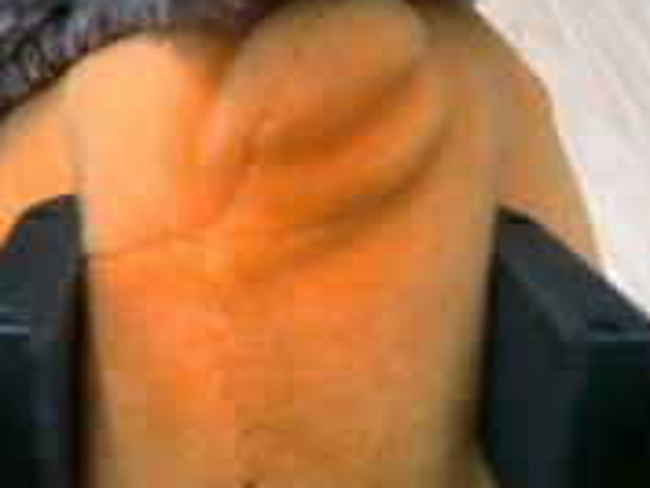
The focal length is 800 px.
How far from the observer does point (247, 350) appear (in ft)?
0.26

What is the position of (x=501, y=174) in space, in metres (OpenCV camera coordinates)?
(0.020, -0.009, 0.100)

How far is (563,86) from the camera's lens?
0.27m

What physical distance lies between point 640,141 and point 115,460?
221 millimetres

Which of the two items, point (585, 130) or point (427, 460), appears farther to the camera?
point (585, 130)

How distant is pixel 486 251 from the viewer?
89 millimetres

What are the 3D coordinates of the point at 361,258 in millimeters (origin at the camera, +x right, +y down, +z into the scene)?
(3, 1, 83)

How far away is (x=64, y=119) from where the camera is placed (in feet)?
0.30

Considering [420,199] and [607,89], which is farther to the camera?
[607,89]

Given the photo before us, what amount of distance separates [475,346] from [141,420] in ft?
0.12

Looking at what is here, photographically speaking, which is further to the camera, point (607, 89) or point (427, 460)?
point (607, 89)

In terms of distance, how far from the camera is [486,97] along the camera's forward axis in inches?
3.75

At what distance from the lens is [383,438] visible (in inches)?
3.17

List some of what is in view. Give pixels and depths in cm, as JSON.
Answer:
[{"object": "orange plush toy", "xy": [295, 288], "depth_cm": 8.1}]

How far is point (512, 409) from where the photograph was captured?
83mm

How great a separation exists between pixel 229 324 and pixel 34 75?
4.9 cm

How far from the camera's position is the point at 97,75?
4.05 inches
